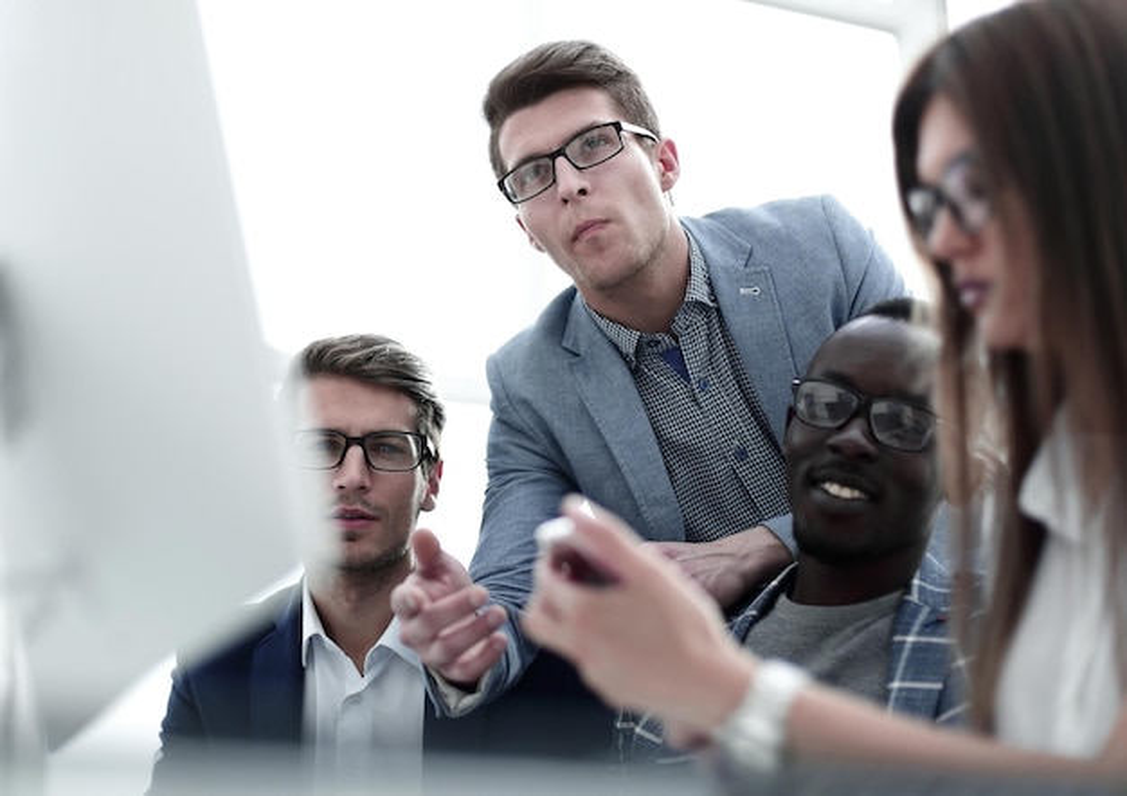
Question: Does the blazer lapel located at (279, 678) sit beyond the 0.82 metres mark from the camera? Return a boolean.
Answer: true

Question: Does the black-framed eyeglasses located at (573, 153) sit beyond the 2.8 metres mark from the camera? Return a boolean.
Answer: false

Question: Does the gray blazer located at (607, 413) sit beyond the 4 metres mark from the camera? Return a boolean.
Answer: false

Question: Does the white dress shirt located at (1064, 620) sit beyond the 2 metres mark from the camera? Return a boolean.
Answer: false

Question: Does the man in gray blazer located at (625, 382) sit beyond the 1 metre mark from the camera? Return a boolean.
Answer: true

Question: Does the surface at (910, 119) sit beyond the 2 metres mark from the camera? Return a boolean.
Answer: false

